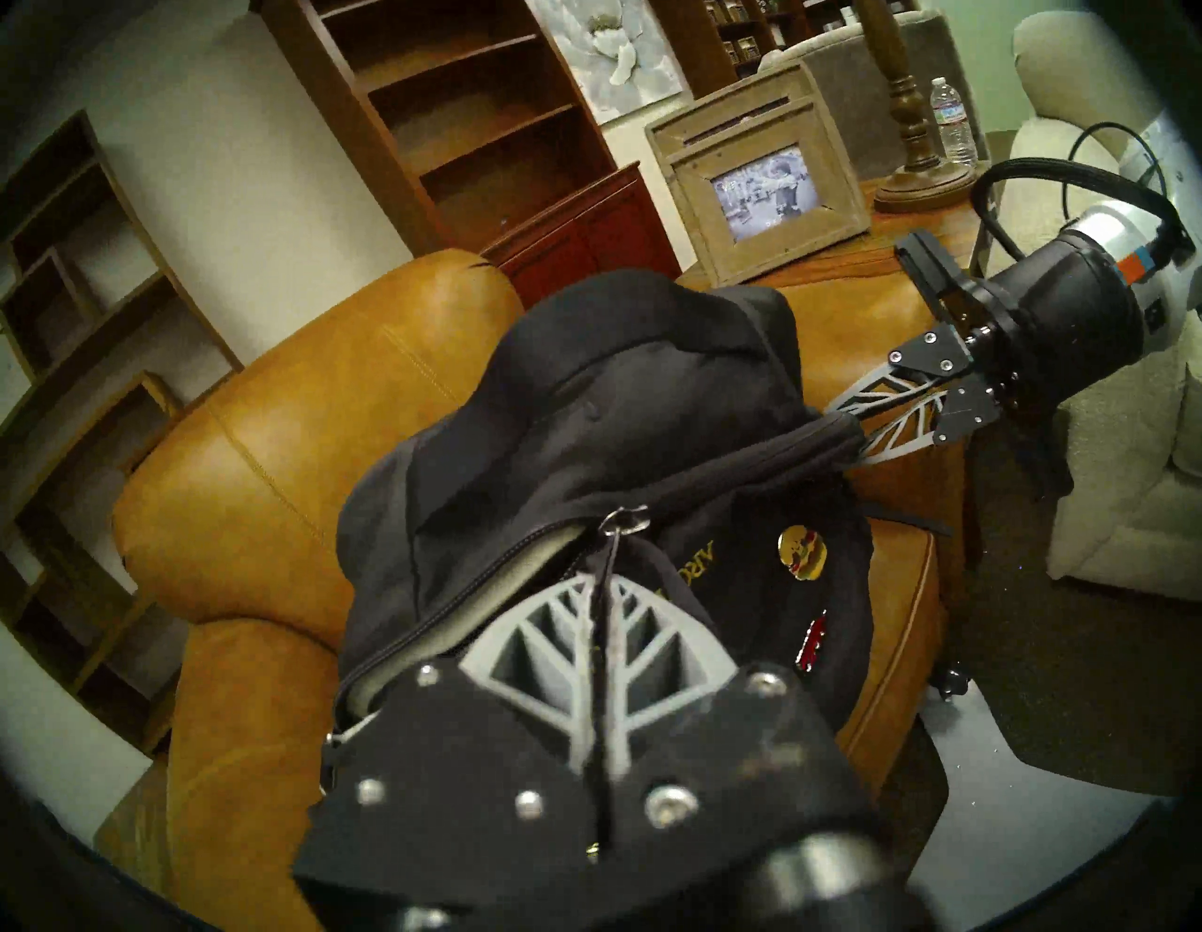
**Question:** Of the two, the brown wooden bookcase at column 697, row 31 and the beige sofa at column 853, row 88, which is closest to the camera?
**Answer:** beige sofa

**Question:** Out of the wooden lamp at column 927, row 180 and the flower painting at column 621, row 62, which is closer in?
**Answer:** wooden lamp

